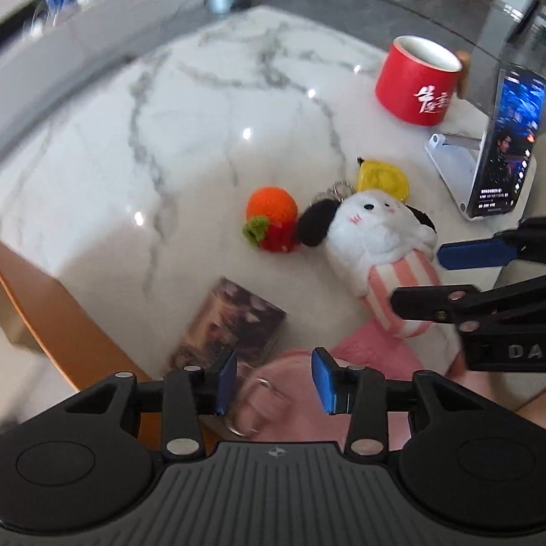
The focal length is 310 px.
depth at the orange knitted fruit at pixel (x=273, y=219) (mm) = 226
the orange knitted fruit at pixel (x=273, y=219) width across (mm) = 38
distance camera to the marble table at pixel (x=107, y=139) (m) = 0.295
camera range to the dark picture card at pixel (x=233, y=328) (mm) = 202
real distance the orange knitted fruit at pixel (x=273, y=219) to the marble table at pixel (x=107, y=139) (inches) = 9.3
